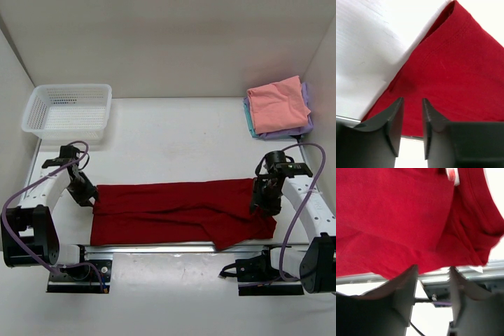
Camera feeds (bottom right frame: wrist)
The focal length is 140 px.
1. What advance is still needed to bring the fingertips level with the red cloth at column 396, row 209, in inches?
2.7in
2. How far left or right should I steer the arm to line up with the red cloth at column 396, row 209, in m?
0.047m left
